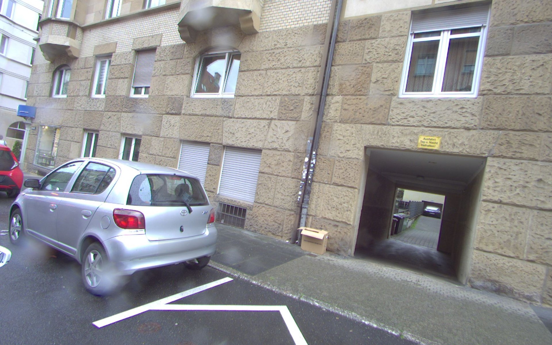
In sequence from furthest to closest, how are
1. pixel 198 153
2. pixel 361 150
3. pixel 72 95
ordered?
pixel 72 95, pixel 198 153, pixel 361 150

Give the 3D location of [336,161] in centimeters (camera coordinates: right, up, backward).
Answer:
(135, 41, -649)

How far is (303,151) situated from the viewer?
6.92 m

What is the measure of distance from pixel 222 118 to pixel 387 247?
317 inches

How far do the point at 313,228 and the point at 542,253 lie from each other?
4.01 m

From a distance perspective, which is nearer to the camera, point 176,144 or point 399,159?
point 399,159

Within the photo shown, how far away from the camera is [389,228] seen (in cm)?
1445

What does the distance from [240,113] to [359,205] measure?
13.4 feet

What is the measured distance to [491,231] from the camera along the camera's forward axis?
16.3 ft

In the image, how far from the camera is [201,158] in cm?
886

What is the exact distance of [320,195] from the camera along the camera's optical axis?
6596mm

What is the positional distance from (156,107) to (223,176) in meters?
3.96

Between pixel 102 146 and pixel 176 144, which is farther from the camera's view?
pixel 102 146

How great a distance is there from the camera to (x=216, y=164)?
8351 mm

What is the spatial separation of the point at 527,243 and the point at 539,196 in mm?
785

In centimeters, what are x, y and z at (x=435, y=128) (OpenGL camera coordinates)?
(308, 98, -554)

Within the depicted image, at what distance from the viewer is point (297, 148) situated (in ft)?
23.0

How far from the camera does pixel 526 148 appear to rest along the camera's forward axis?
4812 mm

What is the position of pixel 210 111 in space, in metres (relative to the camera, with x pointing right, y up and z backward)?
(-2.03, 2.01, -8.62)

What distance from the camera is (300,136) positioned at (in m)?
6.99

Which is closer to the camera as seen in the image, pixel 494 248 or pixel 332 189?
pixel 494 248

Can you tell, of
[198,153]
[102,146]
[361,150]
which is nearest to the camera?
[361,150]

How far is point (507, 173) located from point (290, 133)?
14.4 feet
